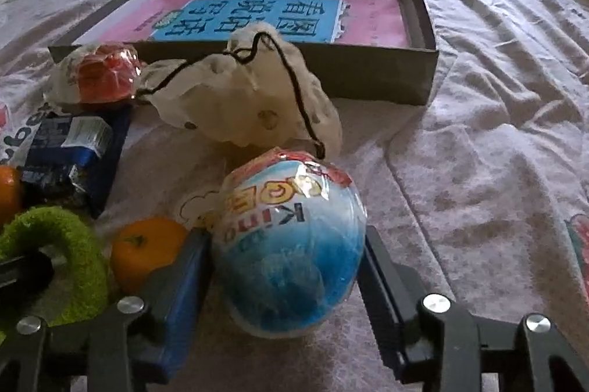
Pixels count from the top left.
1. To make the centring error on the strawberry-print cover at <554, 118> worse, should the camera be rotated right or left?
Left
2. With x increasing rightward, is the step dx from the image centre to the strawberry-print cover at <554, 118> positive?
Yes
